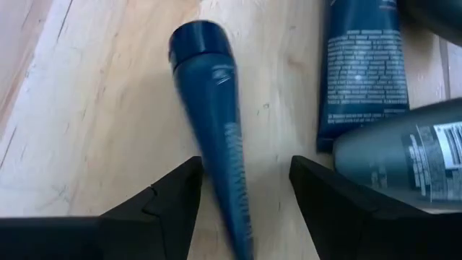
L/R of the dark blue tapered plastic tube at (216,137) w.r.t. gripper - left
